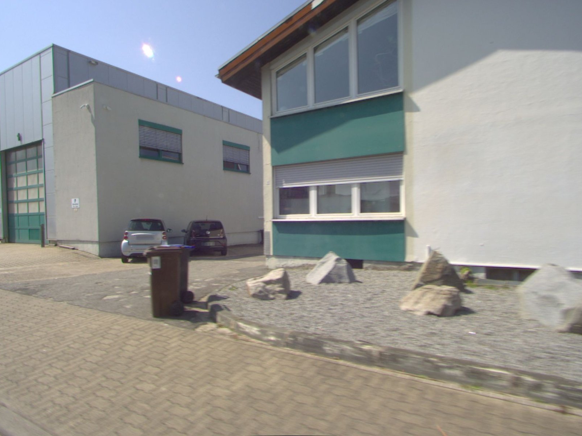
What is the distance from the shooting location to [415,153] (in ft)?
25.5

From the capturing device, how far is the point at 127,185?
50.0ft

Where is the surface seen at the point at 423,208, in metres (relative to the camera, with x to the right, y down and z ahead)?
(2.86, -0.20, 7.69)

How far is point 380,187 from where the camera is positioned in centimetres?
865

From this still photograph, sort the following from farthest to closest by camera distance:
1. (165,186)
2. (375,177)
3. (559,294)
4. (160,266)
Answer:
(165,186), (375,177), (160,266), (559,294)

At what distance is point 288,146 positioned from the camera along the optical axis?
9.45m

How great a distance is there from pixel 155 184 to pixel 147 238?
4.63 meters

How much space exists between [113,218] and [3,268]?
4296 mm

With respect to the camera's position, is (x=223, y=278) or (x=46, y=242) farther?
(x=46, y=242)

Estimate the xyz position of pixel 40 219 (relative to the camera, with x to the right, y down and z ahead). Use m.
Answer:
(-12.26, 0.10, 17.45)

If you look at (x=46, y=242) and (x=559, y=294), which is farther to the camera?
(x=46, y=242)

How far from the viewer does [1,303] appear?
240 inches

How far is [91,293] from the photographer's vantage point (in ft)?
22.1

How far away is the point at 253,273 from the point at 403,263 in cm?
389

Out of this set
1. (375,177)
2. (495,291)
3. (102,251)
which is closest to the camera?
(495,291)

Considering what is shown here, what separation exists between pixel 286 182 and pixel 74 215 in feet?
35.3

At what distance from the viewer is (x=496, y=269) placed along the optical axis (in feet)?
23.2

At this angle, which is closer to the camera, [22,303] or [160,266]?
[160,266]

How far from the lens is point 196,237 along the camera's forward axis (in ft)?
48.1

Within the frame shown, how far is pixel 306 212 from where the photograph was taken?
9.48 m

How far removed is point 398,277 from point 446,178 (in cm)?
222

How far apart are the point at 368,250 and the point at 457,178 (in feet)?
7.90

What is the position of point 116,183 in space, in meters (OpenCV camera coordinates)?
(-7.25, -1.37, 14.86)
